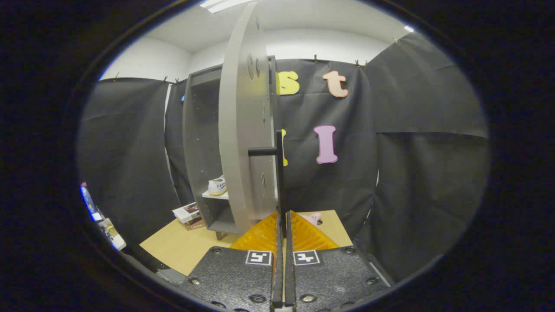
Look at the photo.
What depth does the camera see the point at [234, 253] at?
It's roughly 0.057 m from the lens.
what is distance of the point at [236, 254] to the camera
0.056 m.
